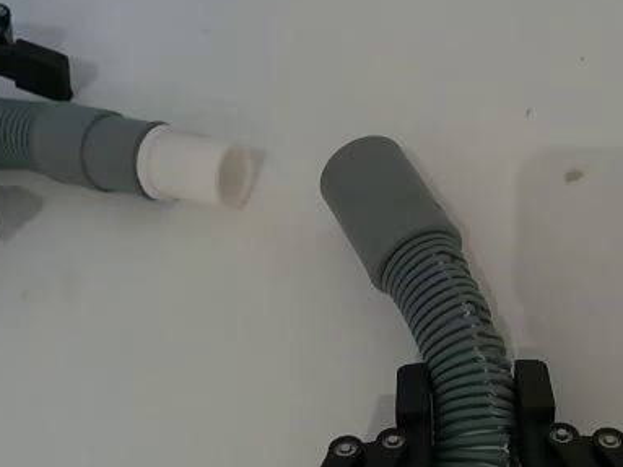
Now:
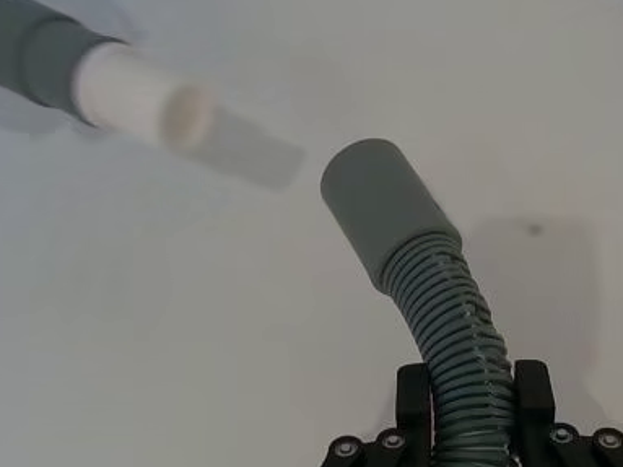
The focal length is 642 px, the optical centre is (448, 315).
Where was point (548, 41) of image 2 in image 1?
out of view
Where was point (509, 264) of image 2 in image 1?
[504, 200]
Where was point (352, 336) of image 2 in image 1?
[311, 309]
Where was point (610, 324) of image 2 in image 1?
out of view
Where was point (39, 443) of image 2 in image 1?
out of view
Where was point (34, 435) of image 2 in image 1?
out of view
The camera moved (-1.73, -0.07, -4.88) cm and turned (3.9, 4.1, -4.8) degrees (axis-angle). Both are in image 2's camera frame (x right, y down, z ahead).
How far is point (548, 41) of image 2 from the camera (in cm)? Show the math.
Match in image 1: out of view, so can't triangulate
Depth by eye ~ 27.8 cm
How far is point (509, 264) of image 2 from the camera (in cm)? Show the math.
Match in image 1: (504, 200)
Lens distortion: small
With the camera's turn undone = (504, 200) rotated by (-3.9, -4.1, 4.8) degrees = (465, 248)
Shift in x = 465 - 509 = -44 px
Pixels from centre = 465 - 448 = 17 px
Depth = (focal length * move right - pixels from centre * move ahead) / shift = (642 * (-1.73) - 17 * (-4.88)) / (-44) = (-1110.66 - (-82.96)) / (-44) = -1027.7 / (-44) = 23.4 cm
